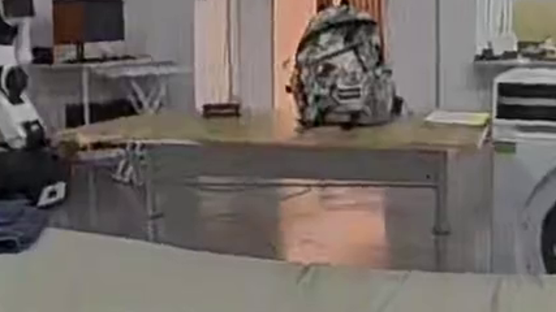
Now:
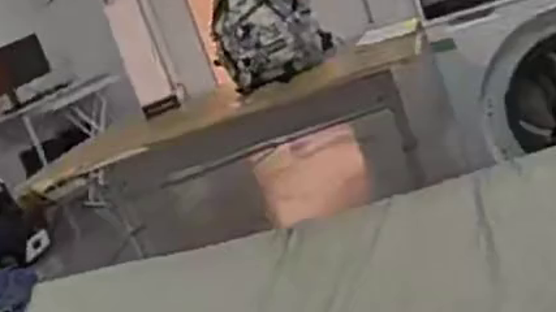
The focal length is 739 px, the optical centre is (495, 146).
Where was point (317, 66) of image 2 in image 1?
[381, 126]
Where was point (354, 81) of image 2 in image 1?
[409, 151]
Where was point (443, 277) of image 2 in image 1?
out of view
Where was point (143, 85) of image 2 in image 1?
[205, 85]
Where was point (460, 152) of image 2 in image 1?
[486, 252]
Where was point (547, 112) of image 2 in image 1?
out of view
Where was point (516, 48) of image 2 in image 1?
out of view
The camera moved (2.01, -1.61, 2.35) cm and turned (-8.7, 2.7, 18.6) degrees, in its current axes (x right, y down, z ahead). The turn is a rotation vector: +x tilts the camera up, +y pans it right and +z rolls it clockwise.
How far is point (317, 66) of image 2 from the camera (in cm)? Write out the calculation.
In image 1: (381, 126)
Lens distortion: small
With the camera's turn undone = (381, 126) rotated by (8.7, -2.7, -18.6) degrees = (325, 58)
Shift in x = 325 - 317 = 8 px, too small to triangulate
Depth by eye ~ 161.6 cm
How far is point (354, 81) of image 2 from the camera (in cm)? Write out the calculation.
In image 1: (409, 151)
Lens distortion: small
With the camera's turn undone = (409, 151) rotated by (8.7, -2.7, -18.6) degrees = (361, 73)
Shift in y = 73 - 81 = -8 px, too small to triangulate
Depth by eye ~ 147.1 cm
